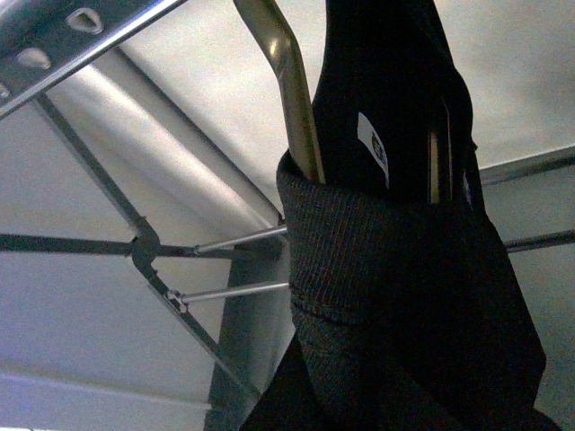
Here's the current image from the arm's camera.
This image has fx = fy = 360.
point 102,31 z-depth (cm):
22.0
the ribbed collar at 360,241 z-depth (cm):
6.3
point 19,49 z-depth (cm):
22.9
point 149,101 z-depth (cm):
111.9
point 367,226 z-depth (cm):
6.3
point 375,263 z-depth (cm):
6.4
